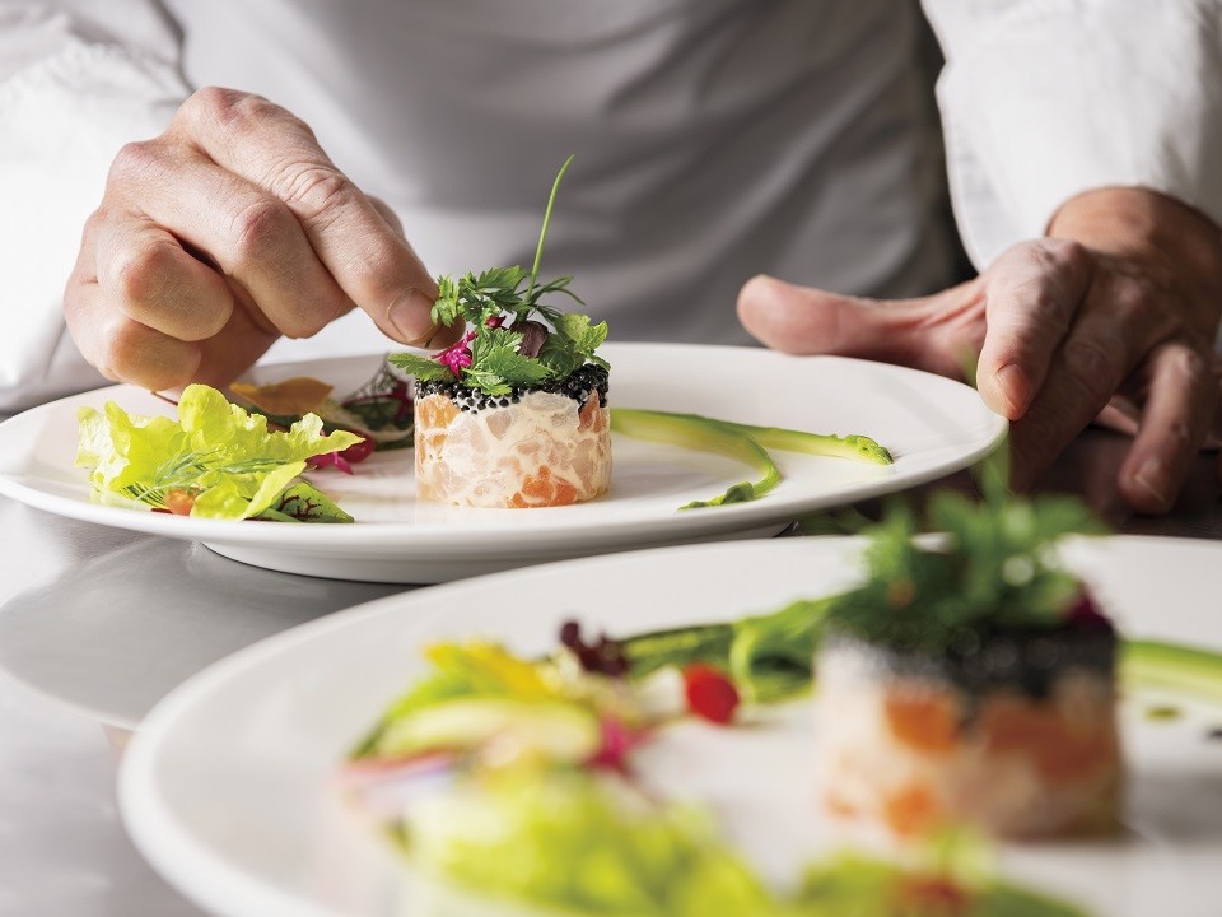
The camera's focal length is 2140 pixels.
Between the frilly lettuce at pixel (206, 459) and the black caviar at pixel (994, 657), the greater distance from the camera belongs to the frilly lettuce.
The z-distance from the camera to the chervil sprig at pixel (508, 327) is 65.3 cm.
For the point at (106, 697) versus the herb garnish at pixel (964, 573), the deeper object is the point at (106, 697).
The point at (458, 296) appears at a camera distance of 65.4 cm.
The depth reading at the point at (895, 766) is 41.6 cm.
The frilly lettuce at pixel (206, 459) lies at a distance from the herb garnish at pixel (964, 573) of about 28.4 cm.
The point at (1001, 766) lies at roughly 41.3 cm from the camera.
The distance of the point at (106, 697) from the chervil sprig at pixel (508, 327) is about 19.3 cm.
